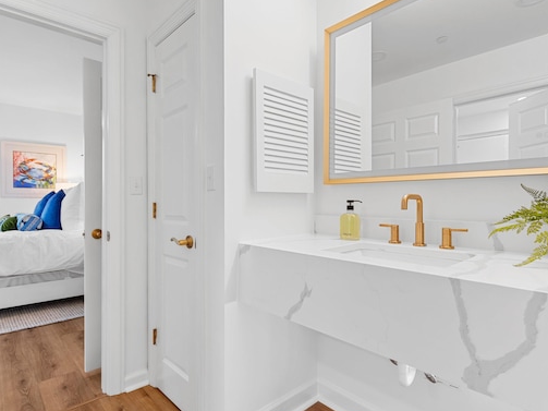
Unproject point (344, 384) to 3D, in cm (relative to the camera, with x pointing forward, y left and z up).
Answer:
(170, -35, -88)

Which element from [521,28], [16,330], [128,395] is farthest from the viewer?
[16,330]

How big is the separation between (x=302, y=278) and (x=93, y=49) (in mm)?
3068

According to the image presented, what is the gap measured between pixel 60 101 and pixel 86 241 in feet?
12.1

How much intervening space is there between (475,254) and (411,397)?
695 millimetres

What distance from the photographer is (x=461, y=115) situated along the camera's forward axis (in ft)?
4.37

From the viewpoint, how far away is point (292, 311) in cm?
123

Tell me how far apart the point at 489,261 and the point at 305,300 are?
0.58 m

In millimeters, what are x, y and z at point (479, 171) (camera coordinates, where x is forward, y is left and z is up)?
(1273, -752, 124)

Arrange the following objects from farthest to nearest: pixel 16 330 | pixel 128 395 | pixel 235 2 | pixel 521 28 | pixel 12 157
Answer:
pixel 12 157 > pixel 16 330 > pixel 128 395 > pixel 235 2 > pixel 521 28

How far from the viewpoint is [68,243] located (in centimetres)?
336

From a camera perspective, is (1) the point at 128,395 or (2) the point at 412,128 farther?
(1) the point at 128,395

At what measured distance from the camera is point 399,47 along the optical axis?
151 centimetres

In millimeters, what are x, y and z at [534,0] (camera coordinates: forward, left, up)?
(1170, -875, 691)

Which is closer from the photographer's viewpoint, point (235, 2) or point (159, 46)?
point (235, 2)

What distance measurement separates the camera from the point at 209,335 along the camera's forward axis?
1498 millimetres

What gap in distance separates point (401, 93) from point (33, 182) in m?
5.54

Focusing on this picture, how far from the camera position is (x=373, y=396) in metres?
1.59

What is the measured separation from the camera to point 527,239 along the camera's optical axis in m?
1.20

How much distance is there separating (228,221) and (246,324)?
0.47m

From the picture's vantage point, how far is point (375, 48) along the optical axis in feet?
5.20

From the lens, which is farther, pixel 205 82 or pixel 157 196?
pixel 157 196

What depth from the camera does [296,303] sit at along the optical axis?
1.22 meters
